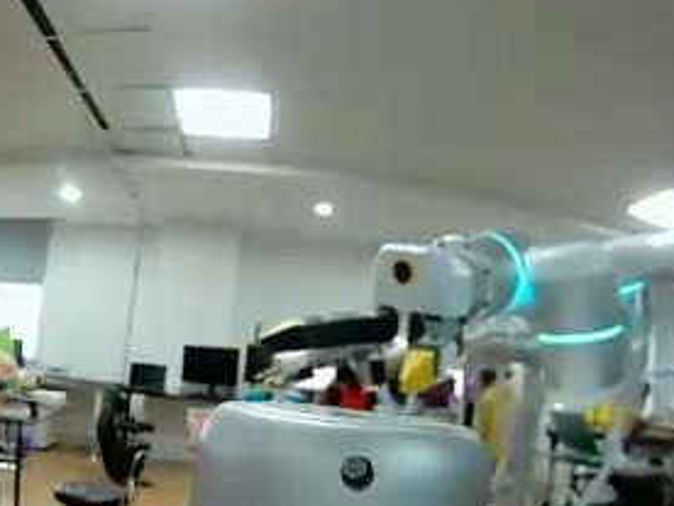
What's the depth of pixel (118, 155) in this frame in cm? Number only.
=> 378
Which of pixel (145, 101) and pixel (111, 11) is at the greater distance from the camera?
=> pixel (145, 101)
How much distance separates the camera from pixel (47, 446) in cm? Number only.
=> 440
